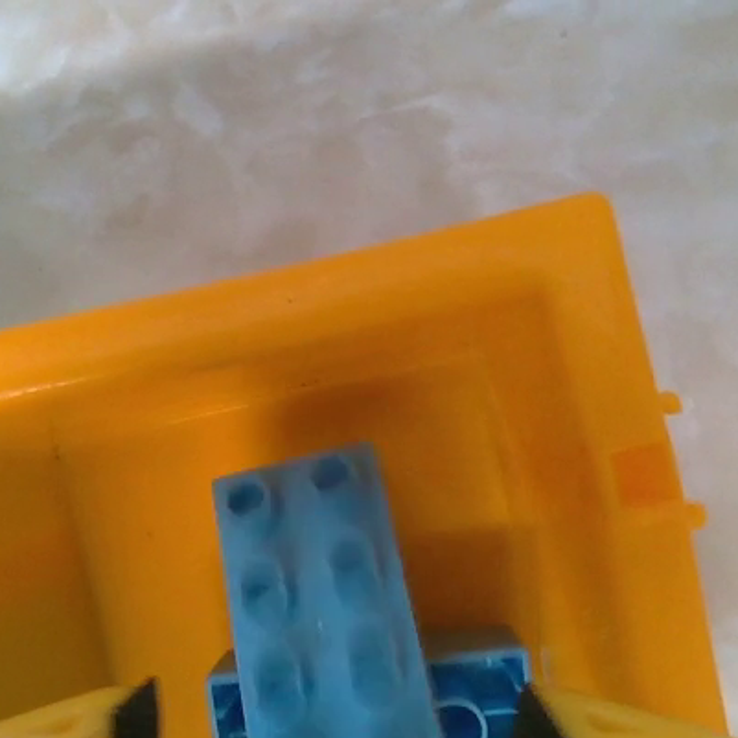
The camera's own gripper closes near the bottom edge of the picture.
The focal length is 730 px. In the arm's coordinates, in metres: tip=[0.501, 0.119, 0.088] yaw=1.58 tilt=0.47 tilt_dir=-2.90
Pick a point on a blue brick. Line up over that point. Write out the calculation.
Blue brick: pixel (326, 626)
Spot straight below the gripper: (352, 662)
Offset right in the image: about -0.005 m
Offset up in the image: about 0.006 m
Image right, in the arm's axes = (cos(yaw), sin(yaw)) = (cos(1.58), sin(1.58)) = (-0.009, 1.000)
Image up, in the arm's axes = (-sin(yaw), cos(yaw)) = (-1.000, -0.009)
Move = offset right * image right + offset up * image up = -0.005 * (-0.009, 1.000) + 0.006 * (-1.000, -0.009) = (-0.006, -0.005) m
Goal = tip + move = (0.501, 0.119) + (-0.006, -0.005) = (0.495, 0.114) m
Distance to move = sqrt((-0.006)^2 + (-0.005)^2) = 0.008 m
Lined up before the move (within 0.02 m)? 0.008 < 0.02, so yes
